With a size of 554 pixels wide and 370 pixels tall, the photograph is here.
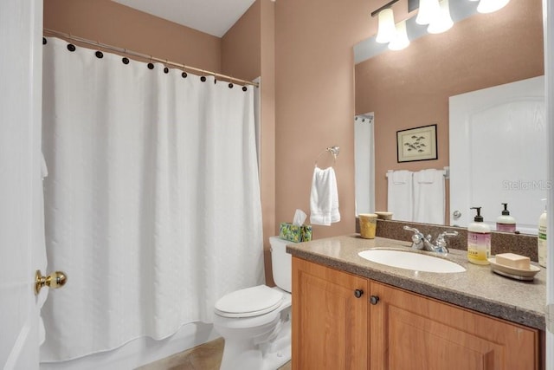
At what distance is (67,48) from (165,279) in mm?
1521

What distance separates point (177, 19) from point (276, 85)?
3.65 ft

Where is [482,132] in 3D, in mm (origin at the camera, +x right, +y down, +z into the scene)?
(844, -217, 1095)

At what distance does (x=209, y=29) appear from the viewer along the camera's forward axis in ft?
8.39

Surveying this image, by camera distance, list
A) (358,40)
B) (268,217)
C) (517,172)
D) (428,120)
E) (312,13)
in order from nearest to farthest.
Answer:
1. (517,172)
2. (428,120)
3. (358,40)
4. (312,13)
5. (268,217)

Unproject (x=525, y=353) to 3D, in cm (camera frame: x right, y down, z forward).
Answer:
(57, 39, 61)

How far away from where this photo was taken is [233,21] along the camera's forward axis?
246 cm

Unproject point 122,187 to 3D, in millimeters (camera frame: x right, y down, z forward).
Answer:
(-988, 17, 1704)

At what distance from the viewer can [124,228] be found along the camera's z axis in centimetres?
171

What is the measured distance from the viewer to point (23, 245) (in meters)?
0.56

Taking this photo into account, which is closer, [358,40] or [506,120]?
[506,120]

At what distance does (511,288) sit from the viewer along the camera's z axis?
73 centimetres

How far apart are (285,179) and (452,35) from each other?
4.49 feet

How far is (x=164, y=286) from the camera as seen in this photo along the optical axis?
5.90 ft

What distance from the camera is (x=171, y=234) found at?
1853 millimetres

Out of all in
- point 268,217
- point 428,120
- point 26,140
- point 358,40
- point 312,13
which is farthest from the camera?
point 268,217

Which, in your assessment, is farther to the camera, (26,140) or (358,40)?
(358,40)

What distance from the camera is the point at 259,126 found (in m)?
2.24

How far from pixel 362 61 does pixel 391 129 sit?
0.45 m

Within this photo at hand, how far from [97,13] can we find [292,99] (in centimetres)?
167

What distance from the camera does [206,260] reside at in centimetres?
197

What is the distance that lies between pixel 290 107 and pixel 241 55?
2.59ft

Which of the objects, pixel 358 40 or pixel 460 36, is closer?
pixel 460 36
